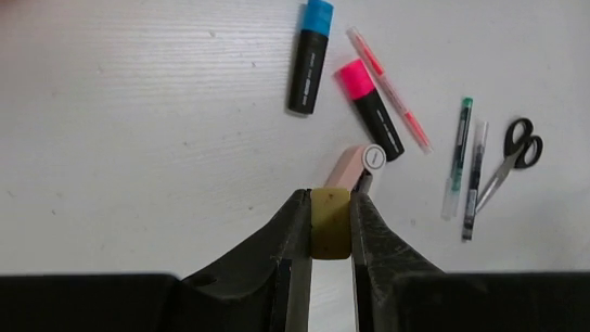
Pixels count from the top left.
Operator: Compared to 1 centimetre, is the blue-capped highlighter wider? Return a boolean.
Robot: True
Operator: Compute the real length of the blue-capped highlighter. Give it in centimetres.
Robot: 10.5 centimetres.
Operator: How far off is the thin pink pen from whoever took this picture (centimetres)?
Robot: 42.1 centimetres.
